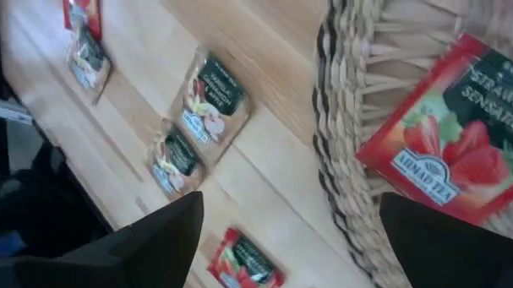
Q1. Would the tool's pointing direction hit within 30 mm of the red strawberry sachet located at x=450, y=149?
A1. No.

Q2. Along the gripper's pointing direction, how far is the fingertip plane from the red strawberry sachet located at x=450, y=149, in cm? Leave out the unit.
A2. 2.8

